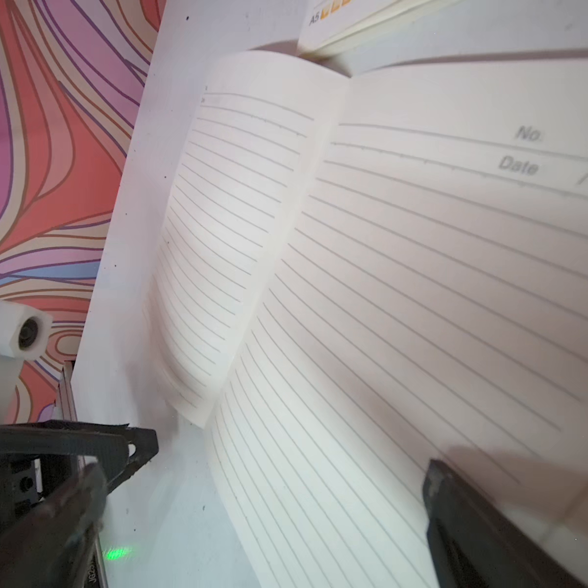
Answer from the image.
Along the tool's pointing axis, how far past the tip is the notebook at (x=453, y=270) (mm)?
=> 39 millimetres or so.
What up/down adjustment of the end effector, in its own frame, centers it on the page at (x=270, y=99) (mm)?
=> The up/down move of the end effector in its own frame that lines it up with the page at (x=270, y=99) is 97 millimetres up.
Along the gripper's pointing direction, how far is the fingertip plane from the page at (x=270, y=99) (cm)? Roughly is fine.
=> Approximately 17 centimetres.
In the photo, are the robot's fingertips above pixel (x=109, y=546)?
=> Yes.
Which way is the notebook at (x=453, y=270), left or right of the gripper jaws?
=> Pretty sure it's right.
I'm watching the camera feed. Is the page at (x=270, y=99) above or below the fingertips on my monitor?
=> The page at (x=270, y=99) appears above the fingertips in the picture.
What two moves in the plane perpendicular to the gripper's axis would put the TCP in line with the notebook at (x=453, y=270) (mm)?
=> The gripper should go 61 millimetres to the right and 45 millimetres up.
